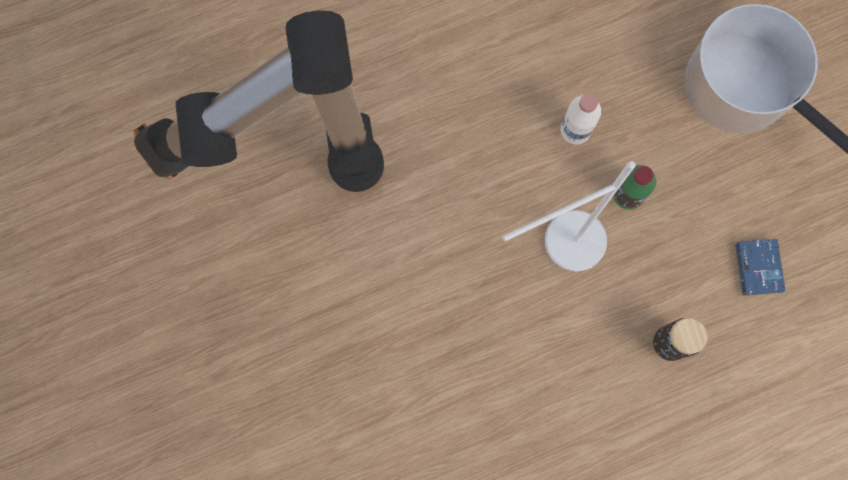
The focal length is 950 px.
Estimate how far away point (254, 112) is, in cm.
124.7
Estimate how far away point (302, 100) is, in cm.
173.7
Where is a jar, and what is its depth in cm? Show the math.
Position in the image: (680, 339)
Edge pixels: (672, 322), (688, 356)
Size in the image = sqrt((688 - 672)**2 + (356 - 322)**2) = 38 px
Actual size ~ 5.9 cm
Depth = focal length * actual size / size in the image = 950 * 5.9 / 38 = 147.5 cm
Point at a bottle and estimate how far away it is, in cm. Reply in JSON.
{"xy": [635, 188], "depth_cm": 159.4}
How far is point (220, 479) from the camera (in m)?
1.60
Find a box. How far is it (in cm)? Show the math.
Position in the image: (760, 267)
Edge pixels: (756, 240), (764, 293)
Size in the image = sqrt((764 - 756)**2 + (293 - 240)**2) = 54 px
Actual size ~ 9.4 cm
Depth = focal length * actual size / size in the image = 950 * 9.4 / 54 = 165.4 cm
